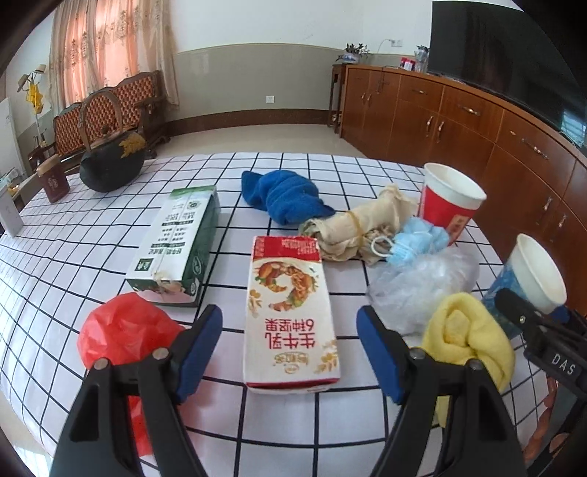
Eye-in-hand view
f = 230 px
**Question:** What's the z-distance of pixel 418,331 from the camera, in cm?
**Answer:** 14.4 cm

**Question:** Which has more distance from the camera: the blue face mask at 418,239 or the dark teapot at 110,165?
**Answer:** the dark teapot

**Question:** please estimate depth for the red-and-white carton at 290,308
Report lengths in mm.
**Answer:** 129 mm

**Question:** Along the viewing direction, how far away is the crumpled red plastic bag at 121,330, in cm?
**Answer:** 9.3 cm

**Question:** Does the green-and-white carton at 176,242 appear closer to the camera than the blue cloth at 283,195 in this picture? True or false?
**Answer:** true

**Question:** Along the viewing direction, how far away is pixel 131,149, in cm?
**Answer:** 29.2 cm

